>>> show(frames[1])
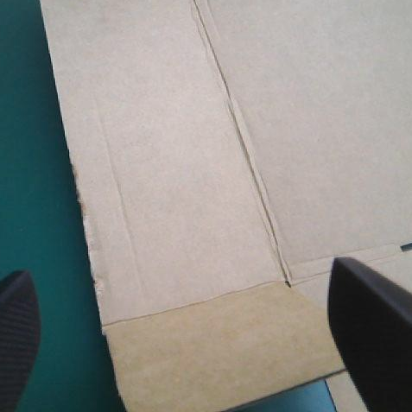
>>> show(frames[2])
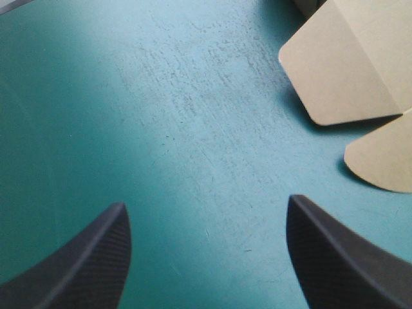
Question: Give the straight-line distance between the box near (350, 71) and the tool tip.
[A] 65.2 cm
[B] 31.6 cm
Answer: B

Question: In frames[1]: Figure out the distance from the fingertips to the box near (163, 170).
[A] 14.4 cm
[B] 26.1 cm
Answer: A

